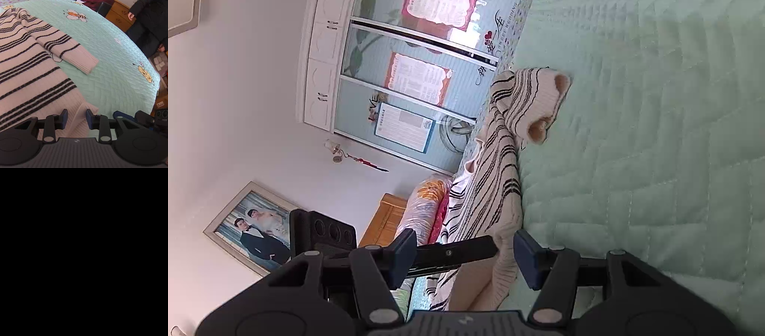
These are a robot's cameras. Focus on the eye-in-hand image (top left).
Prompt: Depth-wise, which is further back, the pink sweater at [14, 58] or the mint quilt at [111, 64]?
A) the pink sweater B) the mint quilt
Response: B) the mint quilt

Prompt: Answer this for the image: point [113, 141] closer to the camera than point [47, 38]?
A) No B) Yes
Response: B) Yes

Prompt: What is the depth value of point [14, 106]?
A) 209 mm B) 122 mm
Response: B) 122 mm

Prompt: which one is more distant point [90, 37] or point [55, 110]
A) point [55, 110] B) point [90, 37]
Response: B) point [90, 37]

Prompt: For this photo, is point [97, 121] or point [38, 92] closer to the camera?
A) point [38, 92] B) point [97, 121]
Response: B) point [97, 121]

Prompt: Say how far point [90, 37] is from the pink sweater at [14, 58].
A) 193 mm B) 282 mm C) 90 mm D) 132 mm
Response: B) 282 mm

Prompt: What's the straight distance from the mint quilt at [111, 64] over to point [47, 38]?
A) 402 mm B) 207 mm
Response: B) 207 mm

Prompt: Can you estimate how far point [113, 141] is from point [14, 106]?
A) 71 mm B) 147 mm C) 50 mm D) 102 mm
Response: B) 147 mm

